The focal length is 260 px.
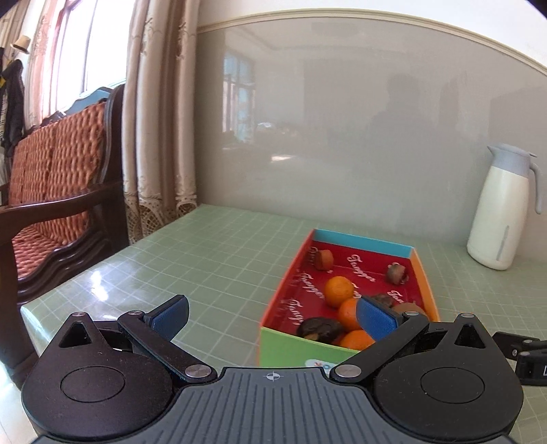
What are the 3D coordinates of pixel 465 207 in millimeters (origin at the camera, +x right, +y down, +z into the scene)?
(473, -70, 493)

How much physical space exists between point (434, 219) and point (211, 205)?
1.935 ft

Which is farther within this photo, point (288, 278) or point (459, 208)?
point (459, 208)

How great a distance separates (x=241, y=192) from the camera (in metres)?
0.695

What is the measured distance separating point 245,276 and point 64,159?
0.912 meters

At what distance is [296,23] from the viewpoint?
47.8 cm

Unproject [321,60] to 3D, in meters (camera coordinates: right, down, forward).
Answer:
(0.117, -0.424, 0.500)

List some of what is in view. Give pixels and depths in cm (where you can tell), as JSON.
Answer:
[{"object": "carved dark-wood sofa", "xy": [58, 191], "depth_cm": 72.0}, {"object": "bright window", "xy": [99, 44]}]

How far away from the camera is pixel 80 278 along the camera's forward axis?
0.310 meters

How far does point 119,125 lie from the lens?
2.034 feet

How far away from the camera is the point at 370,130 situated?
52.6cm

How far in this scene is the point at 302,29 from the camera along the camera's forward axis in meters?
0.481

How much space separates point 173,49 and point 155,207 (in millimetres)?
447

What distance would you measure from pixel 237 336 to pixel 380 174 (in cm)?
48.5

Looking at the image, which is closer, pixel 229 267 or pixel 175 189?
pixel 229 267

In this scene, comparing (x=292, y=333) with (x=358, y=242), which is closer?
(x=292, y=333)

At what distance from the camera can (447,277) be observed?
1.245ft

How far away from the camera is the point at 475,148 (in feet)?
1.437
